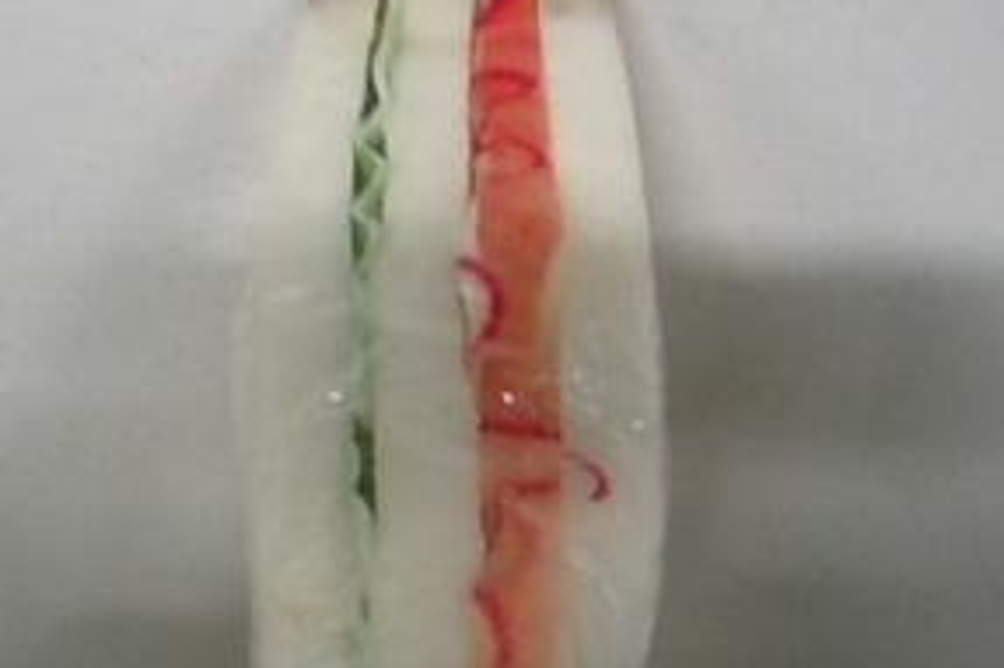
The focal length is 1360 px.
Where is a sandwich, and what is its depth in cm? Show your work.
Position in the image: (460, 561)
Opposite edges: (251, 553), (664, 530)
Size in pixels = sqrt((664 - 251)^2 + (553 - 530)^2) = 414 px
Physical size: about 4.6 cm
Depth = focal length * physical size / size in pixels = 1360 * 4.6 / 414 = 15.1 cm
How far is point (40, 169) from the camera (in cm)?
21.5
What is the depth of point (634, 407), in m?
0.16
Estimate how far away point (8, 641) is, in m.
0.23
